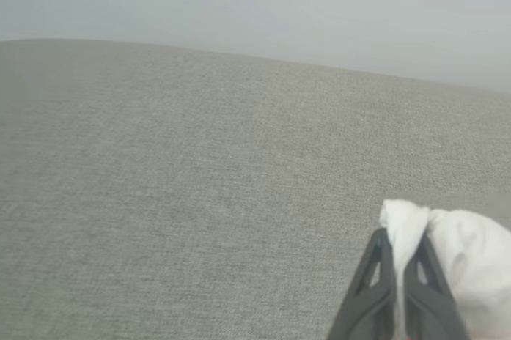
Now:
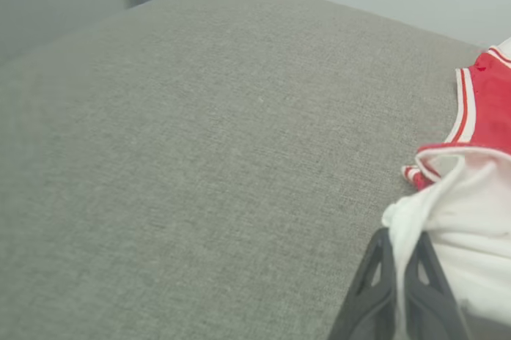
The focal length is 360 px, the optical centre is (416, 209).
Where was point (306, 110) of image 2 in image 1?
[28, 218]
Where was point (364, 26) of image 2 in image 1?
[146, 71]
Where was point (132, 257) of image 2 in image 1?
out of view
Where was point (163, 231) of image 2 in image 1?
out of view
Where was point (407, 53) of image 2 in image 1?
[194, 98]
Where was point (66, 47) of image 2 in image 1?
out of view
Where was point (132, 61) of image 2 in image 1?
out of view
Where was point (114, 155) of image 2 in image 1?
out of view
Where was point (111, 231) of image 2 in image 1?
out of view
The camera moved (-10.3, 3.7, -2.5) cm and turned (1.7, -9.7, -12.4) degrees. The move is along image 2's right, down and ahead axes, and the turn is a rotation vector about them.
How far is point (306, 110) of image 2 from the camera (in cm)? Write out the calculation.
In image 1: (28, 218)
Lens distortion: too large to triangulate
Depth ≈ 25.0 cm
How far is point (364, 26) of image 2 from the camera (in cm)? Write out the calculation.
In image 1: (146, 71)
Lens distortion: too large to triangulate
Depth ≈ 38.8 cm
